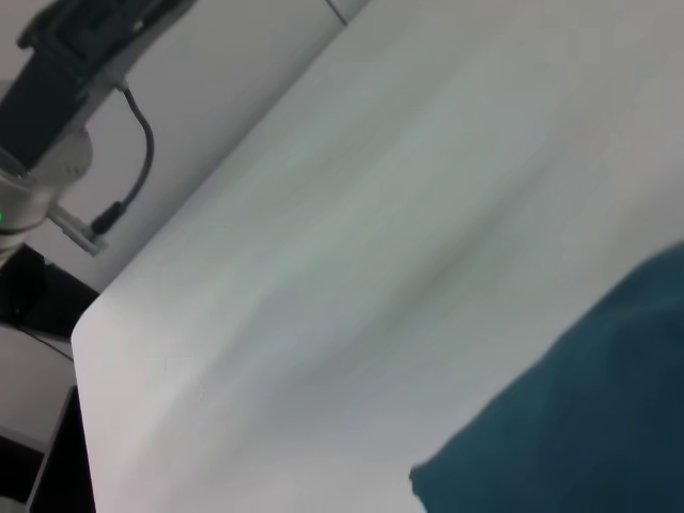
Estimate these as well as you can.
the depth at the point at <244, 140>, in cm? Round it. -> 68 centimeters
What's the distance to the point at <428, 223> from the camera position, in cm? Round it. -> 39 centimeters
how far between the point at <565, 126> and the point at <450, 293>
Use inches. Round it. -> 5 inches
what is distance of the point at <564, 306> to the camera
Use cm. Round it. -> 28 centimeters
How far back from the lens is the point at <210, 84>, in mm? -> 667 millimeters
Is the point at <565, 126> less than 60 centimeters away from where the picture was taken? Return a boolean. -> true
